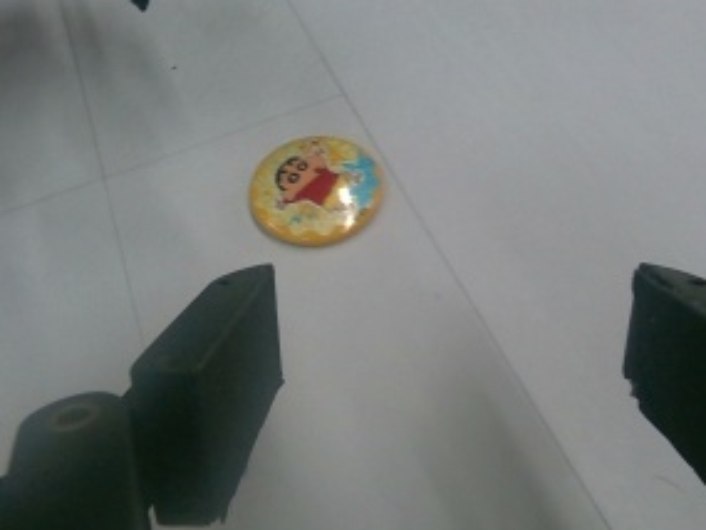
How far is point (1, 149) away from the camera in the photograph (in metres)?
0.213

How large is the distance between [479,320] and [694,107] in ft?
0.394

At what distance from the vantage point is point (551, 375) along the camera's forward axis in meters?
0.143

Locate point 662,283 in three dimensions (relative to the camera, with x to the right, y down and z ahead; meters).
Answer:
(0.052, 0.003, 0.085)

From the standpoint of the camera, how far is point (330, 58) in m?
0.221

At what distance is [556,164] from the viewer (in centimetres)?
18.0

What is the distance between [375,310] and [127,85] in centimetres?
14.4

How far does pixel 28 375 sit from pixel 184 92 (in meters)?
0.117

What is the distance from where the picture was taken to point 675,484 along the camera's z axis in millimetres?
125

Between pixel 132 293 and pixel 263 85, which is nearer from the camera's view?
pixel 132 293

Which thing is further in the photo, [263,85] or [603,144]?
[263,85]

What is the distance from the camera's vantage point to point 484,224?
171 mm

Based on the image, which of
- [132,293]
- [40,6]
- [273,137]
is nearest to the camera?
[132,293]

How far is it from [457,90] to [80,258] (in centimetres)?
14.5

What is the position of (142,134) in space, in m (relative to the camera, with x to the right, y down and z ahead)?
(-0.078, -0.049, 0.210)

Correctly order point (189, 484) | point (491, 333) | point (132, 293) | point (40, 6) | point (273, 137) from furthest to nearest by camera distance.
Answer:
point (40, 6) → point (273, 137) → point (132, 293) → point (491, 333) → point (189, 484)

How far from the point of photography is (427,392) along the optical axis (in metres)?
0.146

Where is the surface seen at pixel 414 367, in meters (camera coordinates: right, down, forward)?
(0.018, 0.029, 0.150)

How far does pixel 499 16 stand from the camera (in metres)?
0.224

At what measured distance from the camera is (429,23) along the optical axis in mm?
226

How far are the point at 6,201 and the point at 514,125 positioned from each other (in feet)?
0.595

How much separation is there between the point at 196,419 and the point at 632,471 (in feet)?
0.367
